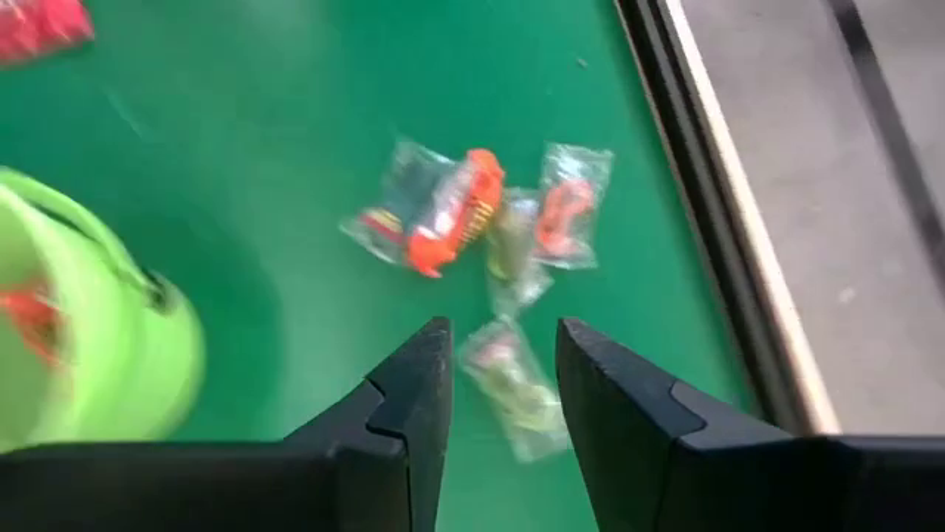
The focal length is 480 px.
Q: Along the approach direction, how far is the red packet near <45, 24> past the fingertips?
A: 22.2 cm
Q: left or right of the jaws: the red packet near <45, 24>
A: Left
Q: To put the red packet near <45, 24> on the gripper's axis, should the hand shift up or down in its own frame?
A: Up
